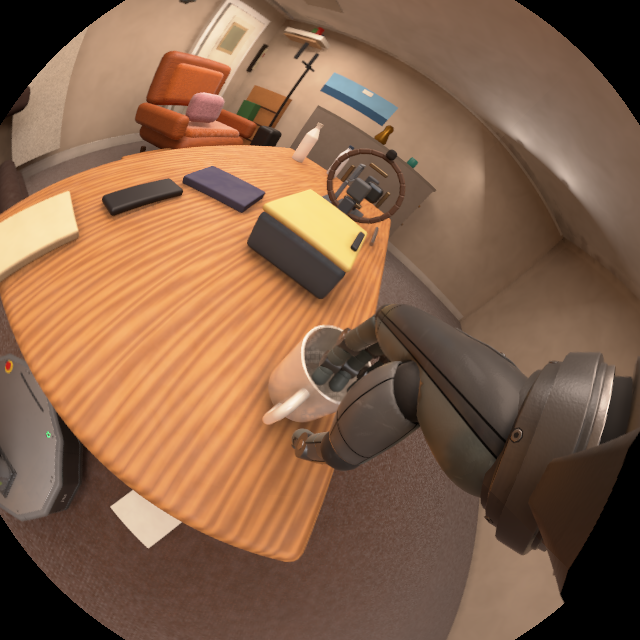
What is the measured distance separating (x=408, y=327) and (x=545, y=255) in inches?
175.13

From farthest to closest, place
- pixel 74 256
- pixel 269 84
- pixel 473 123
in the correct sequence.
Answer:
pixel 269 84 → pixel 473 123 → pixel 74 256

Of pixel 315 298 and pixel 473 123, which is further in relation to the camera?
pixel 473 123

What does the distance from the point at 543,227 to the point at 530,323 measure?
5.390 feet

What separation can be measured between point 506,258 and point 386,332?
4.083 metres

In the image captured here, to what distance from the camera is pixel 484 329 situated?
3.014 metres

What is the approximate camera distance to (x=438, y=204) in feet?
8.809

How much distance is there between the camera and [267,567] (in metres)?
0.535

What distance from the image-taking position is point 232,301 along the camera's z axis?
30.8 cm

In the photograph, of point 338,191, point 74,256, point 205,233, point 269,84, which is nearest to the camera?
point 74,256

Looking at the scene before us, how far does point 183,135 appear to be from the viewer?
3.671 ft

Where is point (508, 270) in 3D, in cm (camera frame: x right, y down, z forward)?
(315.3, -82.8, 278.7)

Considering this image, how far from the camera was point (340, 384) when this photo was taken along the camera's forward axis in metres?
0.213

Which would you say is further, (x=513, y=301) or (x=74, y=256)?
(x=513, y=301)

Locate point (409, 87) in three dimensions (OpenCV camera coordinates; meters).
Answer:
(1.216, -3.159, 1.707)

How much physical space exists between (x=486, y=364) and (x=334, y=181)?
4.148ft

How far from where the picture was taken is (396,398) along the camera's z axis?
8.1 cm

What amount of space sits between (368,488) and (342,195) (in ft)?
5.184

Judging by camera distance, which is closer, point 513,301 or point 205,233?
point 205,233

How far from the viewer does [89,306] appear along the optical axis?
17.3 centimetres

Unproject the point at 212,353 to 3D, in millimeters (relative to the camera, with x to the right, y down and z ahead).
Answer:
(-130, 41, 250)

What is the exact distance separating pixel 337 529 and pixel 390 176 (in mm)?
3190

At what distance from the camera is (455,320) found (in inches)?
140.38
